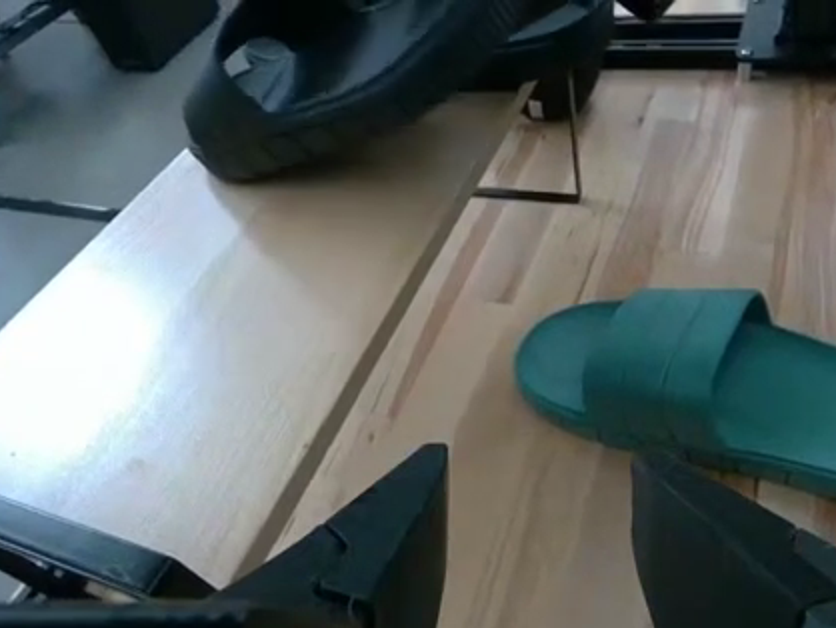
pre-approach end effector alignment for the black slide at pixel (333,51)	Left by 94 mm, up by 96 mm
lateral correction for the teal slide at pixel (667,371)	Right
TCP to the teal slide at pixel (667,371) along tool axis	234 mm
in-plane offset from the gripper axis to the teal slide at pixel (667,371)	Right by 85 mm, down by 68 mm
